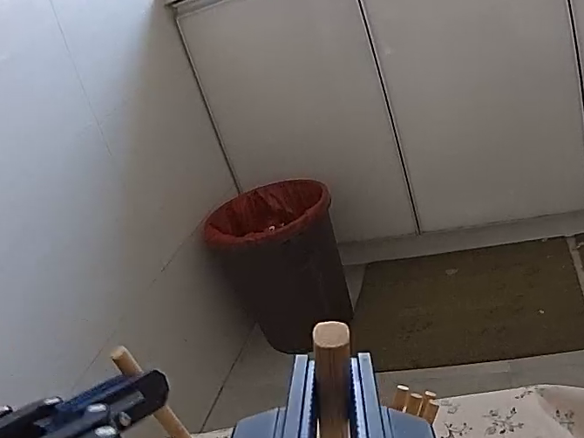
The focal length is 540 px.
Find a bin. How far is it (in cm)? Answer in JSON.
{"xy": [272, 237], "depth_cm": 96.6}
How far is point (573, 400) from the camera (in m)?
0.528
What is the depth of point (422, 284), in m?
1.214
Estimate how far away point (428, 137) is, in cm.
110.9
